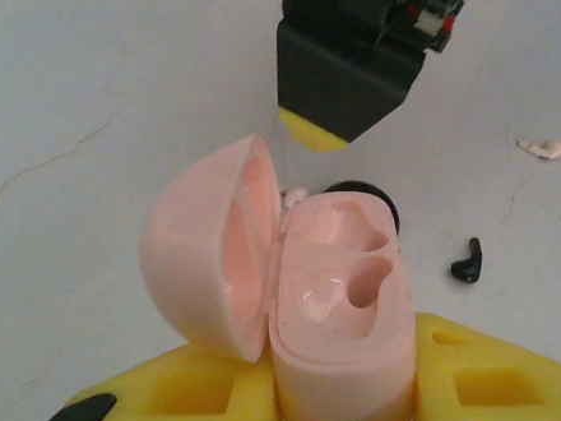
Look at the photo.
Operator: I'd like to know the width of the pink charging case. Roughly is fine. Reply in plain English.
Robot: It measures about 4 centimetres.
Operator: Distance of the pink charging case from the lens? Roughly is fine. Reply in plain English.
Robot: I'd say 7 centimetres.
